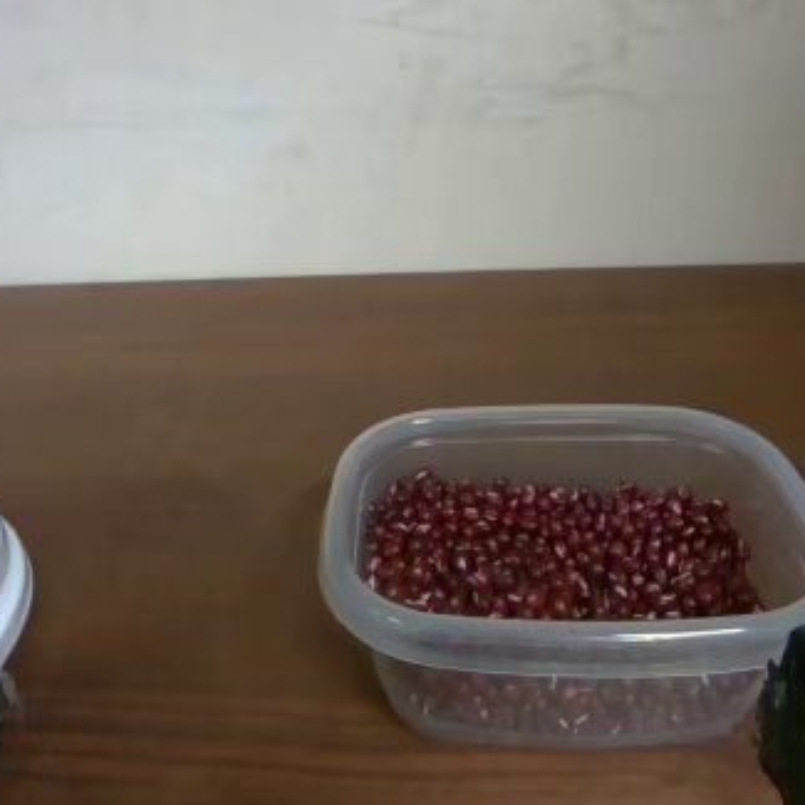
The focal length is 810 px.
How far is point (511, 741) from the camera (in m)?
0.26
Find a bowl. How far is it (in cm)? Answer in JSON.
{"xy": [528, 684], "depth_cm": 23.8}
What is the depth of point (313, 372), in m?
0.50
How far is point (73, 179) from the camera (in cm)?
60.2
